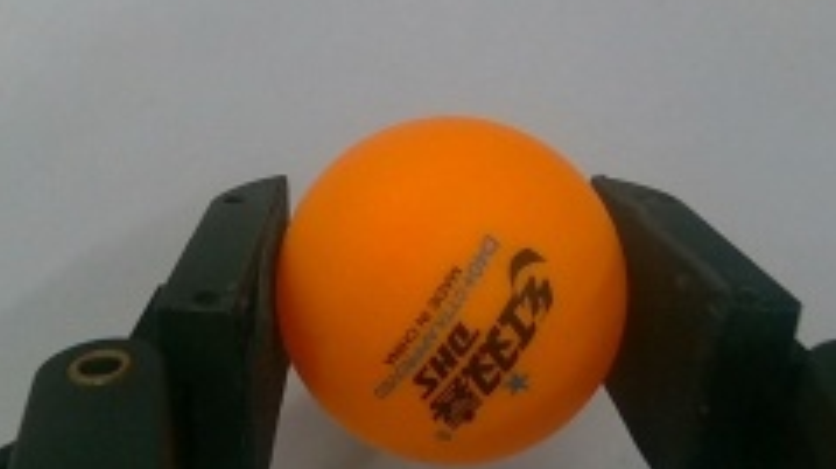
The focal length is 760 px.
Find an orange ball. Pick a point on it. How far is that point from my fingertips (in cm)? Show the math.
Where the fingertips would meet: pixel (427, 244), depth: about 11.2 cm
Orange ball: pixel (449, 257), depth: about 8.2 cm
Forward = object depth - fingertip depth = 8.2 - 11.2 = -3.0 cm
Right of the fingertips: about 0.0 cm
Down from the fingertips: about 0.1 cm
Distance = sqrt(forward^2 + right^2 + down^2) = sqrt((-3.0)^2 + 0.0^2 + 0.1^2) = 3.0 cm
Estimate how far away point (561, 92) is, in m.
0.16
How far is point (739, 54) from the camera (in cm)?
17.2
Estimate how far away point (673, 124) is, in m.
0.16
